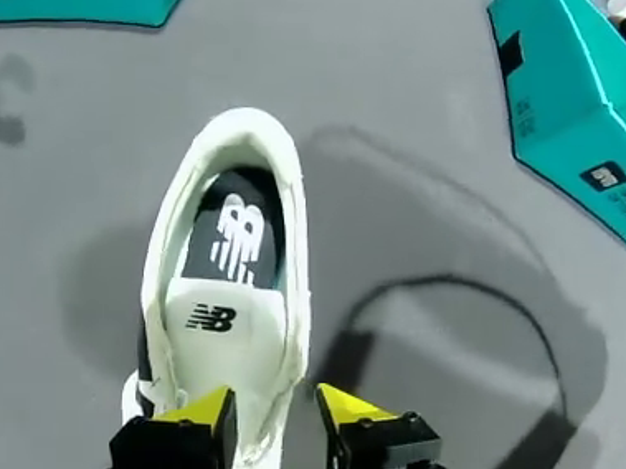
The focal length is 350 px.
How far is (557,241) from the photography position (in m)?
0.350

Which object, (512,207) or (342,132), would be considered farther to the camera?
(512,207)

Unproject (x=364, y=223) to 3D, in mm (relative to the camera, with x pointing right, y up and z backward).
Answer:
(42, 9, -282)

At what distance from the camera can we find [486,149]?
34.2 cm

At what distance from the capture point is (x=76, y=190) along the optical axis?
0.226m

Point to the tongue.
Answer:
(210, 317)

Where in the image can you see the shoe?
[237, 197]

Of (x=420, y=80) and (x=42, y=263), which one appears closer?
(x=42, y=263)

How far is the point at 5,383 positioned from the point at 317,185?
30.4cm

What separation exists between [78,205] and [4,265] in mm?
83

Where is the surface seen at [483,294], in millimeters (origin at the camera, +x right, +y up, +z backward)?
(163, -53, -301)

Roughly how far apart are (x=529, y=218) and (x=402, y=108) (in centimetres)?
18.7

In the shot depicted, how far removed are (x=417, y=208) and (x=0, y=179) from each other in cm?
36.7

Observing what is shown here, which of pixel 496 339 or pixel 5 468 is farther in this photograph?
pixel 496 339

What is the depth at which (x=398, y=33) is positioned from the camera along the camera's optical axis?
13.74 inches

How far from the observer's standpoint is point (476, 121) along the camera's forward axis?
0.347 m

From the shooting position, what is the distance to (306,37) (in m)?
0.313

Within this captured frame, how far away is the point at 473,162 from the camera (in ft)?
1.086

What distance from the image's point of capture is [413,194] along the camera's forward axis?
301 millimetres
